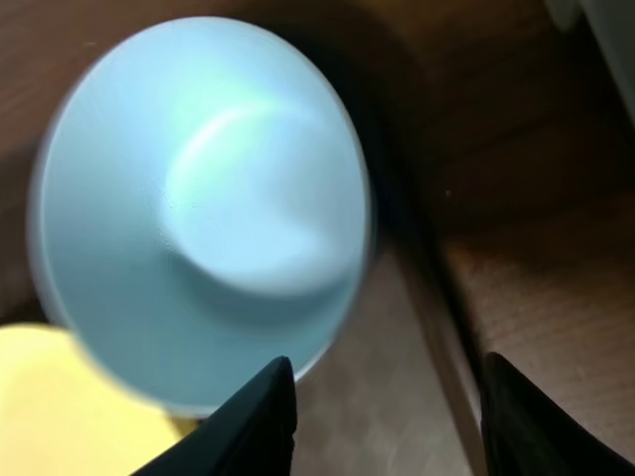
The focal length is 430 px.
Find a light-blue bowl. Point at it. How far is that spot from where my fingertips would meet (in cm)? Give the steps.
Where the fingertips would meet: at (378, 393), depth ~ 9.5 cm
Light-blue bowl: at (200, 216), depth ~ 18.0 cm
Forward = object depth - fingertip depth = 18.0 - 9.5 = 8.5 cm
Right of the fingertips ~ -7.5 cm
Down from the fingertips ~ -4.3 cm
Total distance = sqrt(forward**2 + right**2 + down**2) = sqrt(8.5**2 + (-7.5)**2 + (-4.3)**2) = 12.1 cm
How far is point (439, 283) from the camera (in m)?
0.159
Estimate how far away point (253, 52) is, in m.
0.146
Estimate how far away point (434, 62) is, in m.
0.159
